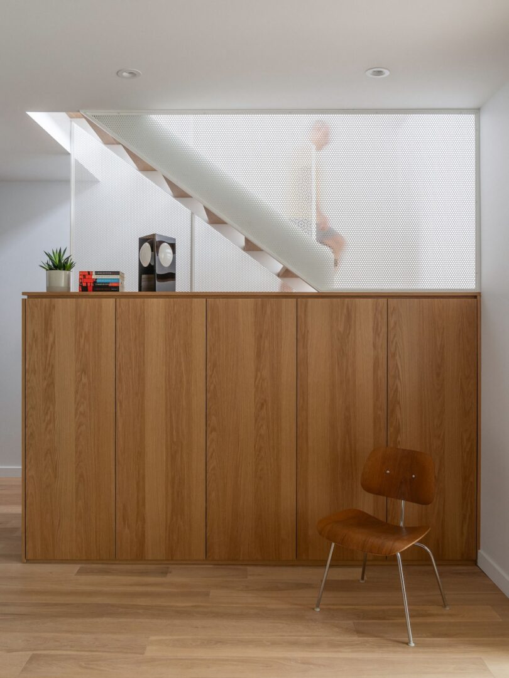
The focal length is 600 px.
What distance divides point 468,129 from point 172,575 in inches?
128

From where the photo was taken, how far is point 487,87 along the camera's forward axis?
11.0 ft

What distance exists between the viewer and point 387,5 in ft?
8.23

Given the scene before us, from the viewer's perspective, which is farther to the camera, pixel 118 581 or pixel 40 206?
pixel 40 206

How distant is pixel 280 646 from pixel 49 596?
4.33ft

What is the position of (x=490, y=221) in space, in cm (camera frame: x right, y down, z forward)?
(140, -70, 354)

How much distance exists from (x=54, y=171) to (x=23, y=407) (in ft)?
7.67

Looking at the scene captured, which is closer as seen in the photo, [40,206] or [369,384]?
[369,384]

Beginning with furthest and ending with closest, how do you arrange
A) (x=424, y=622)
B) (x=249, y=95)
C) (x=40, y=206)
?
(x=40, y=206)
(x=249, y=95)
(x=424, y=622)

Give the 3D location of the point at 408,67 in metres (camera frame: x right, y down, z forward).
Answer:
(0.80, -1.41, 3.10)

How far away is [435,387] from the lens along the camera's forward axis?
3.61m

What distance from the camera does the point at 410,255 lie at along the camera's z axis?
148 inches

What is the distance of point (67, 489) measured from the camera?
3627mm

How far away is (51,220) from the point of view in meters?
5.45

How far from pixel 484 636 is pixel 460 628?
117 millimetres

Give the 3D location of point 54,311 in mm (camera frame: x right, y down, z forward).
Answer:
(-1219, -170, 3631)

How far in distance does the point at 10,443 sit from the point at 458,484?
3929mm

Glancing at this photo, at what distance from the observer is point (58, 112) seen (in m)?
3.98

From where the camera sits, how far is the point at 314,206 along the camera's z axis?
3779 mm

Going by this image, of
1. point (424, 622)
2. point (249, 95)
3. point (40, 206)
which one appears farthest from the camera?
point (40, 206)

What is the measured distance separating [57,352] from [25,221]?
7.65 feet

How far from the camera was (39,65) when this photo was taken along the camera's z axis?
305 cm
